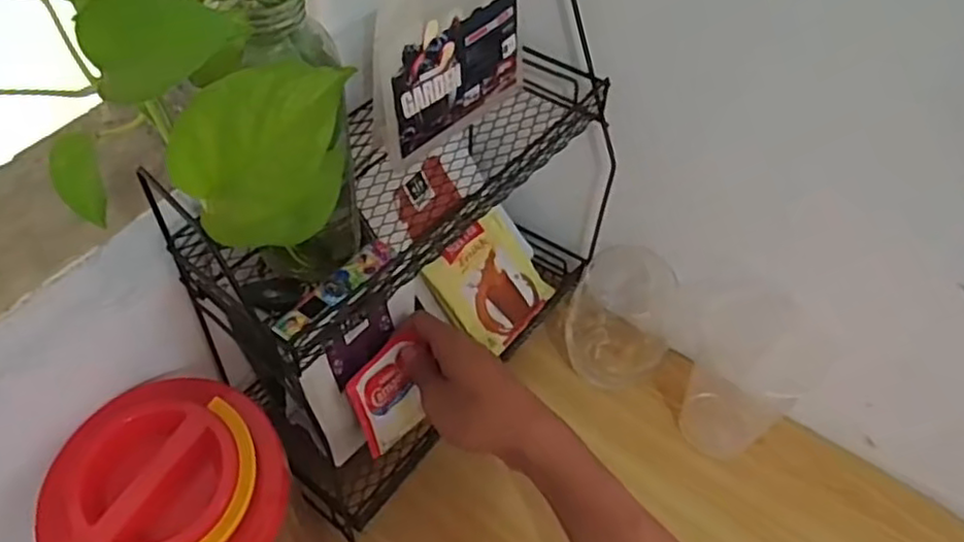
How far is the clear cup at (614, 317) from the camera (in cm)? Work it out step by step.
Endpoints: (617, 245), (617, 389)
Physical span ≈ 12.1 cm
Span in the image = 389 − 245 = 144 px
Focal length ≈ 700 px
Depth = focal length × physical span / span in the image = 700 × 12.1 / 144 = 58.8 cm
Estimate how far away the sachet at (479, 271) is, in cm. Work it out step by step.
Endpoints: (453, 243), (526, 327)
Physical span ≈ 9.7 cm
Span in the image = √((526 − 453)² + (327 − 243)²) = 111 px
Depth = focal length × physical span / span in the image = 700 × 9.7 / 111 = 61.2 cm
